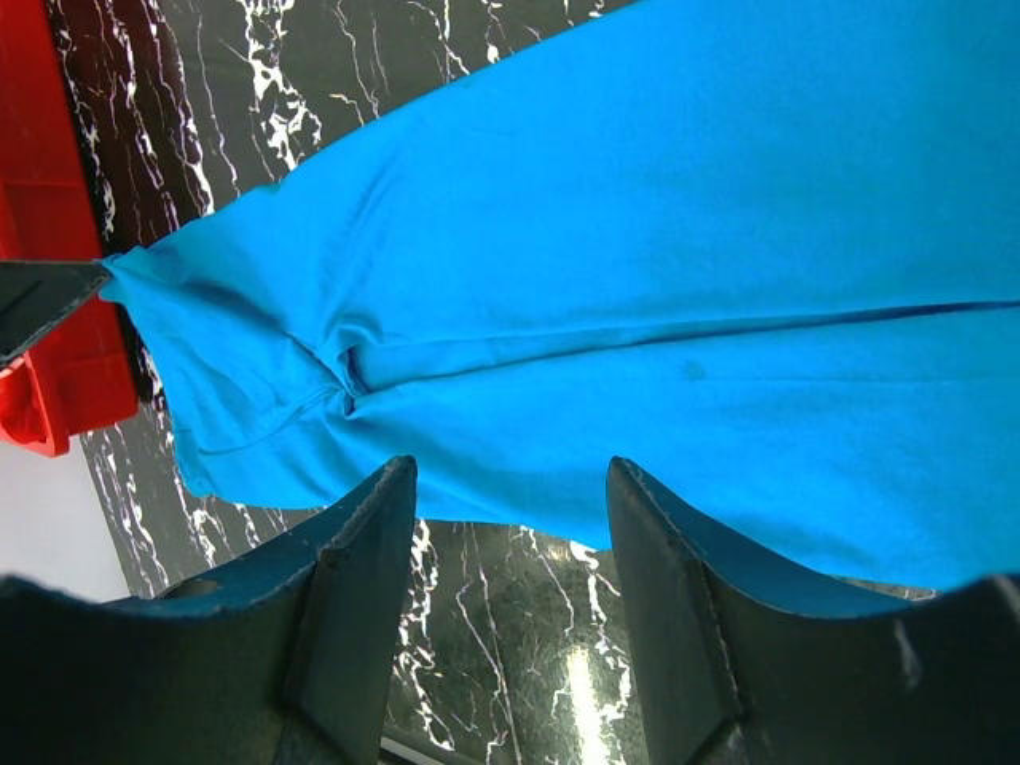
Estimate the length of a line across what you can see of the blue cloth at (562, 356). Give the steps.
True size ~ 22.8 cm
Edges: (562, 35), (562, 534)
Size in pixels = 534 - 35 = 499 px
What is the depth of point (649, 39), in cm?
23.3
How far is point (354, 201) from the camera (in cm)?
33.9
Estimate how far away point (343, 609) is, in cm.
8.7
